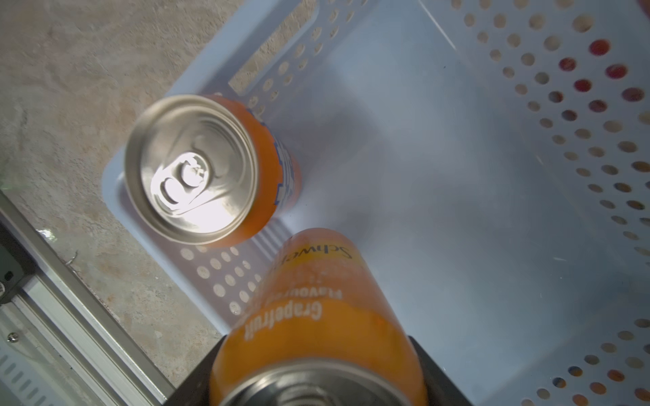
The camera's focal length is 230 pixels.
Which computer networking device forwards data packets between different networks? A router
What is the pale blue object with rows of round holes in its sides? A plastic basket
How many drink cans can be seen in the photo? There are two drink cans.
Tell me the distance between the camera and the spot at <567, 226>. About 7.5 inches.
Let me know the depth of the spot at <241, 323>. About 2.7 inches.
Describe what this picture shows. A gripper holds an orange grapefruit-flavoured drink can above a pale blue perforated basket, with another orange can standing in the basket's corner.
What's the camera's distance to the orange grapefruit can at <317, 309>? About 2.5 inches.
